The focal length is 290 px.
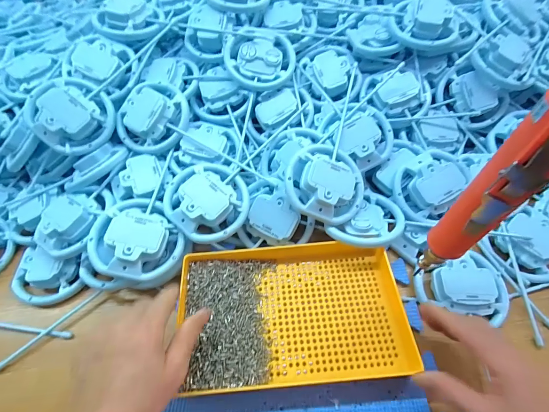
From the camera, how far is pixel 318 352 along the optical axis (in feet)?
1.02

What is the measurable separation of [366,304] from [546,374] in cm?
20.1

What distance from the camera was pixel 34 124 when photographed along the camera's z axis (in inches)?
14.90

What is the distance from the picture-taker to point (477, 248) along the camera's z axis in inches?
15.05

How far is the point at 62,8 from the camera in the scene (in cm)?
71.1

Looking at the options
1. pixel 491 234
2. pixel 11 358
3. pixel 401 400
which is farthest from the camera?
pixel 491 234

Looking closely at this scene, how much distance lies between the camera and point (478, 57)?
1.420 ft

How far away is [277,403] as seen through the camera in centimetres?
29.6

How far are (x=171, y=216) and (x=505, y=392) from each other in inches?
14.11

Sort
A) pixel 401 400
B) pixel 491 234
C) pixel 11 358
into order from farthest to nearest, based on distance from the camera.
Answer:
pixel 491 234 > pixel 11 358 > pixel 401 400

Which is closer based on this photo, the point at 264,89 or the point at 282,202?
the point at 282,202

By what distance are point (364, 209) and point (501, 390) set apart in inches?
8.64

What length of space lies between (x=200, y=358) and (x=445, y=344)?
10.38 inches

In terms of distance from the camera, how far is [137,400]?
221mm

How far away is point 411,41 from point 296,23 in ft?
0.58

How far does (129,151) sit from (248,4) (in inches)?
11.32

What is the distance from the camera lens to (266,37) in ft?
1.47

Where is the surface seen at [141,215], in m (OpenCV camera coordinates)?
(-0.160, 0.012, 0.351)

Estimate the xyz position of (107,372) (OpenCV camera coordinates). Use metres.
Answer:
(-0.127, 0.127, 0.222)

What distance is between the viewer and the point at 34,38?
58.3cm

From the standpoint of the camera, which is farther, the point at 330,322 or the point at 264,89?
the point at 264,89

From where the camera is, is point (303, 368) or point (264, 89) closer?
point (303, 368)

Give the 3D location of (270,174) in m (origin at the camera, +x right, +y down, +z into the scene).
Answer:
(-0.006, -0.044, 0.407)
